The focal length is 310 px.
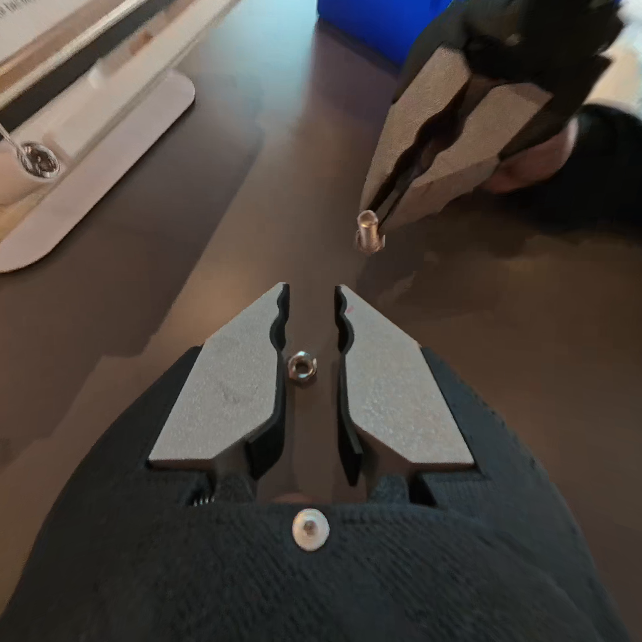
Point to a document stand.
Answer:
(78, 171)

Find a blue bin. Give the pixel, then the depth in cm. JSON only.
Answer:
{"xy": [383, 0], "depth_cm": 30.5}

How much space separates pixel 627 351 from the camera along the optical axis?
0.803 ft

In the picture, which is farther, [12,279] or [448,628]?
[12,279]

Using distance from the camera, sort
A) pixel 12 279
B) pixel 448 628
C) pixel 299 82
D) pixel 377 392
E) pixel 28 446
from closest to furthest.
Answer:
1. pixel 448 628
2. pixel 377 392
3. pixel 28 446
4. pixel 12 279
5. pixel 299 82

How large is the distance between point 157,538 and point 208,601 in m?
0.013

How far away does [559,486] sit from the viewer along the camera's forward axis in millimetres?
192

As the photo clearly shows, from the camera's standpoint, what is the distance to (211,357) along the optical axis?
0.091m

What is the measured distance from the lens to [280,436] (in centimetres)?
7.7

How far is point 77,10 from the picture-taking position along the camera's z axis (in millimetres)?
125

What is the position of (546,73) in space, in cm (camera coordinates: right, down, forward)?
(11.1, -12.2, 15.2)

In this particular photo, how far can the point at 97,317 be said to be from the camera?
179mm

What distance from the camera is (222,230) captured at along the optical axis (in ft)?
0.719

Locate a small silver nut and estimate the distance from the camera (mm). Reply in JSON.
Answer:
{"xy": [302, 368], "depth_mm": 191}

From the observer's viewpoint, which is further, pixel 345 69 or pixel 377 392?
pixel 345 69

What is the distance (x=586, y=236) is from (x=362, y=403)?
333 mm

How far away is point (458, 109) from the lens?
17.0cm

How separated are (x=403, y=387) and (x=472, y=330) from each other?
169mm

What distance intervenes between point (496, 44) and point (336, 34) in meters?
0.282

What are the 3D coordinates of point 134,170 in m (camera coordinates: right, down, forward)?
(-0.140, -0.112, 0.225)

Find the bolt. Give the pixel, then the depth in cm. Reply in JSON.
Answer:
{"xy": [368, 232], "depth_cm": 15.4}
